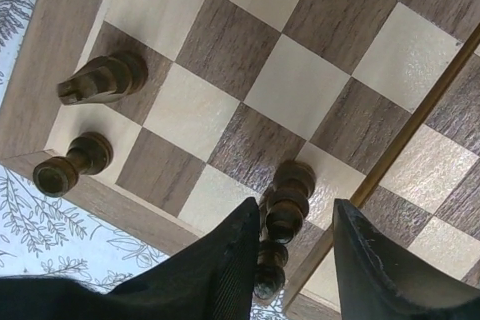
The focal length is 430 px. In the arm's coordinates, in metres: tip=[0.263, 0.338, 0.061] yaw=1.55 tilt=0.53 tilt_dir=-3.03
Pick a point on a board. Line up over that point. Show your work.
Board: pixel (299, 20)
Spot straight below the gripper: (296, 208)
Gap right in the picture ≈ 0.000 m
Gap up in the picture ≈ 0.061 m
Picture right, in the arm's axes = (cos(yaw), sin(yaw)) = (cos(1.55), sin(1.55)) = (0.021, 1.000)
Picture up, in the arm's axes = (-sin(yaw), cos(yaw)) = (-1.000, 0.021)
Move = gap right × picture right + gap up × picture up = 0.000 × (0.021, 1.000) + 0.061 × (-1.000, 0.021) = (-0.061, 0.001) m
Target = tip + move = (0.263, 0.338) + (-0.061, 0.001) = (0.202, 0.339) m
Length of the move = √((-0.061)² + 0.001²) = 0.061 m
Lined up before moving (within 0.02 m)? 0.061 ≥ 0.02, so no
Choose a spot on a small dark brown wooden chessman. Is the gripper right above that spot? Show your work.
Small dark brown wooden chessman: pixel (87, 158)
Spot straight below the gripper: (296, 208)
Gap right in the picture ≈ -0.083 m
Gap up in the picture ≈ 0.010 m
Picture right, in the arm's axes = (cos(yaw), sin(yaw)) = (cos(1.55), sin(1.55)) = (0.021, 1.000)
Picture up, in the arm's axes = (-sin(yaw), cos(yaw)) = (-1.000, 0.021)
Move = gap right × picture right + gap up × picture up = -0.083 × (0.021, 1.000) + 0.010 × (-1.000, 0.021) = (-0.012, -0.083) m
Target = tip + move = (0.263, 0.338) + (-0.012, -0.083) = (0.251, 0.255) m
Length of the move = √((-0.012)² + (-0.083)²) = 0.084 m
Lined up (within 0.02 m)? 0.084 ≥ 0.02, so no
